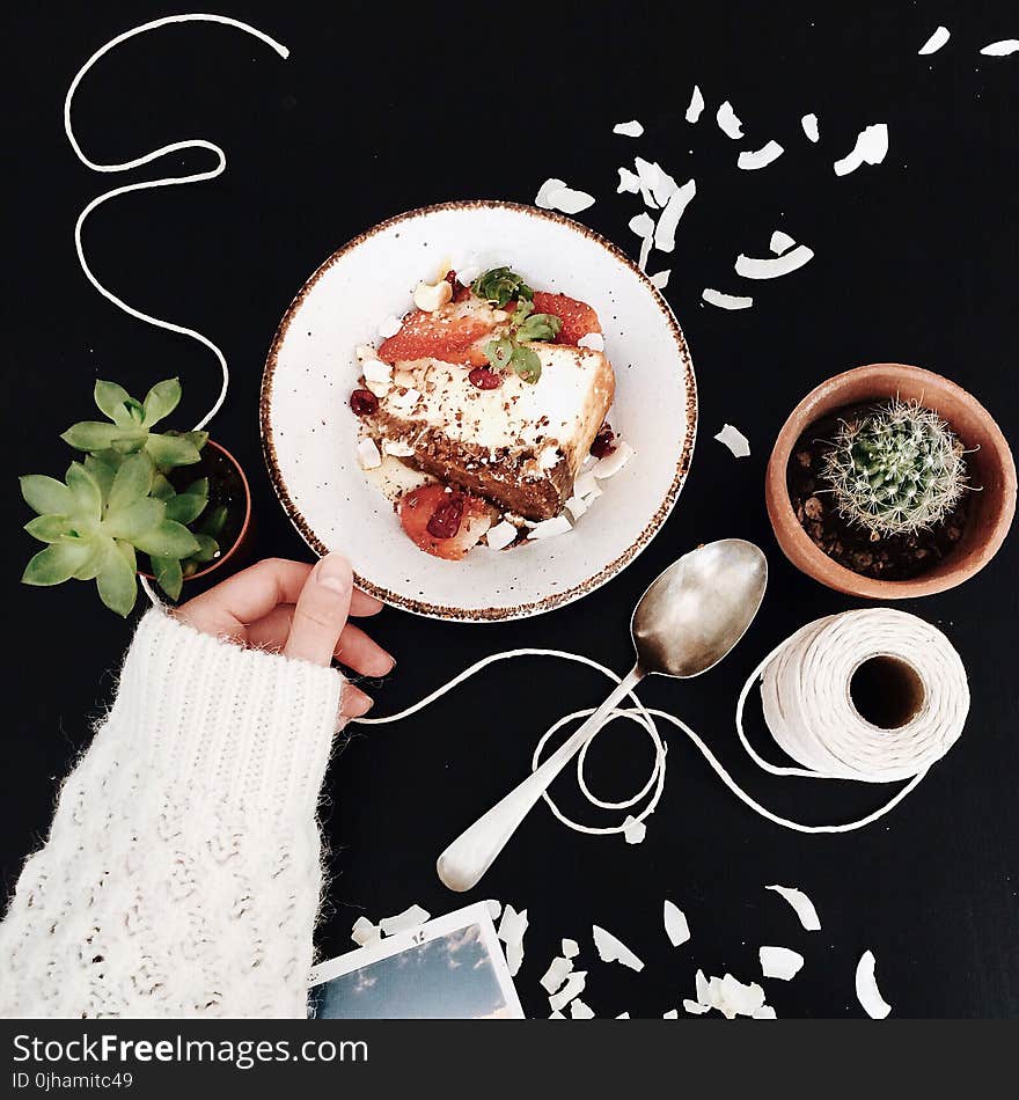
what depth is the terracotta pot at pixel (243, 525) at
62.6 cm
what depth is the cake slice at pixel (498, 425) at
63.8 cm
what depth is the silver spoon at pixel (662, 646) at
63.8 cm
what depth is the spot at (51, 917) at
59.9 cm
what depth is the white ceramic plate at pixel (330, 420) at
64.7 cm
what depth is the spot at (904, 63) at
68.0 cm
